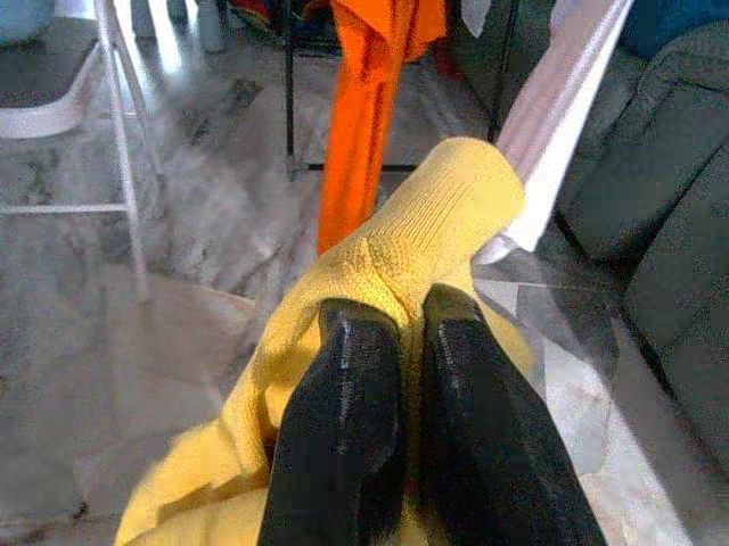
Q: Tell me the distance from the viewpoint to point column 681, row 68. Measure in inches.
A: Estimated at 32.1in.
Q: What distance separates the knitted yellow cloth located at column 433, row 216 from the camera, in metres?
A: The depth is 0.090m.
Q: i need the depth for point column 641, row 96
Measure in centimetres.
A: Point column 641, row 96 sits about 87.8cm away.
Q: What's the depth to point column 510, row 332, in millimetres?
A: That's 115mm.
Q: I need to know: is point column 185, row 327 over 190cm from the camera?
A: nope
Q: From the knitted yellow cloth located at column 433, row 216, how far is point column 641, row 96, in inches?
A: About 39.1in.
